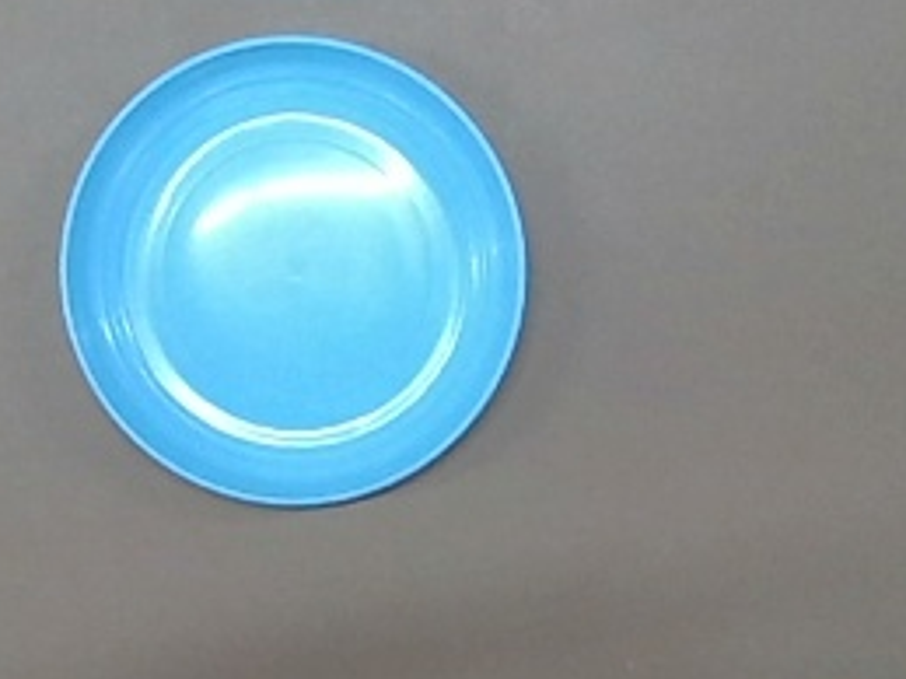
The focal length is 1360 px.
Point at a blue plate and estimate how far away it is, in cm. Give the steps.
Location: (292, 239)
Edges: (293, 36), (293, 505)
Size in pixels = 505 - 36 = 469 px
Real size: about 19.8 cm
Distance = focal length * real size / size in pixels = 1360 * 19.8 / 469 = 57.4 cm
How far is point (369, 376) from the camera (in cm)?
59.5
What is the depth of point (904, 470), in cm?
60.5
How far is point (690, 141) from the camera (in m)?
0.590
